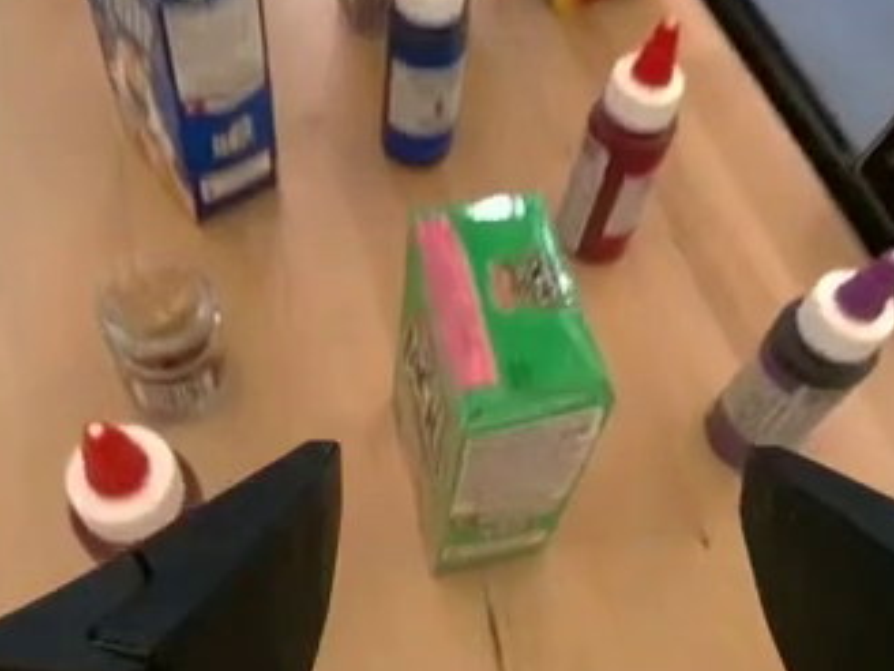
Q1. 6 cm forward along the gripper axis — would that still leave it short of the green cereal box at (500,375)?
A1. Yes

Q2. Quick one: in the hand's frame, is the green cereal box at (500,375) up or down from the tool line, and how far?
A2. Down: 3.1 cm

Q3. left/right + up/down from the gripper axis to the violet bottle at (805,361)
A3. Right: 10.4 cm and down: 5.4 cm

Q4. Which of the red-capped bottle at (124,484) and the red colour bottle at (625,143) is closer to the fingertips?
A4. The red-capped bottle

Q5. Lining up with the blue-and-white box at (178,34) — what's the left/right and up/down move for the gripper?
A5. Left: 10.6 cm and up: 4.7 cm

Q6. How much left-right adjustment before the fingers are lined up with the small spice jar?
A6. Left: 11.0 cm

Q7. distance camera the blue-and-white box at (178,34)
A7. Around 29.8 cm

